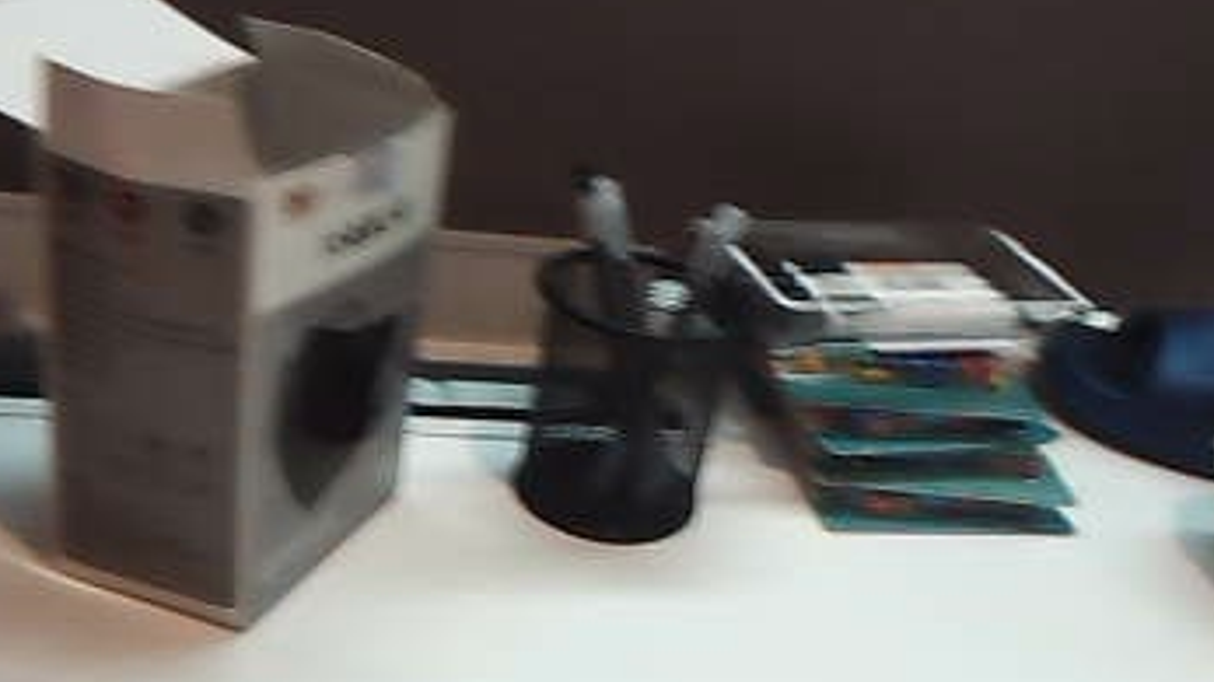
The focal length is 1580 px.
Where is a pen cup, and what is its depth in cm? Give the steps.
Position in the image: (631, 386)
Edge pixels: (535, 389), (713, 407)
Apparent span = sqrt((713 - 535)**2 + (407 - 389)**2) = 179 px
Physical span ~ 7.5 cm
Depth = focal length * physical span / apparent span = 1580 * 7.5 / 179 = 66.2 cm
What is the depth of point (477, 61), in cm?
77.9
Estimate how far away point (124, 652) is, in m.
0.551
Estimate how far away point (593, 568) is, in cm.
64.9
